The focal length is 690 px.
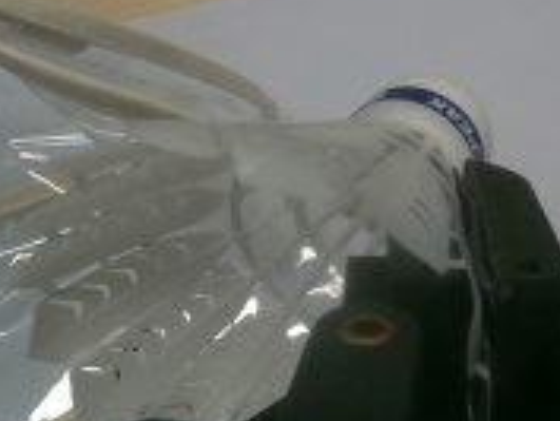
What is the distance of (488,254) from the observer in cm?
8.2

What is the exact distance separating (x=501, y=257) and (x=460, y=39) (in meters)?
0.360

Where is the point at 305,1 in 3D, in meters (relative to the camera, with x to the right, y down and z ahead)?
(0.016, -0.126, 0.411)

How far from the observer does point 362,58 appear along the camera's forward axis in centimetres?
40.0

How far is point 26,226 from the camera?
352 mm

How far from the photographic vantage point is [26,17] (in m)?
0.219

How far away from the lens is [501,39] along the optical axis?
413 millimetres

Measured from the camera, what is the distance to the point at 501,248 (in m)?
0.081

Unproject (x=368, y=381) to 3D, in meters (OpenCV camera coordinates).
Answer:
(0.009, 0.016, 0.066)

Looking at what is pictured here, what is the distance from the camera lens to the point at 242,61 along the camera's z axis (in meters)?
0.395

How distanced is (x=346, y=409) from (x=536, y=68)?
1.291 feet

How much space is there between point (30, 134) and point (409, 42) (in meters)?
0.216

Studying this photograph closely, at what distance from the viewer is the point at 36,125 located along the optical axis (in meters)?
0.371

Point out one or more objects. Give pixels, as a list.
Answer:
- white shuttlecock (349, 178)
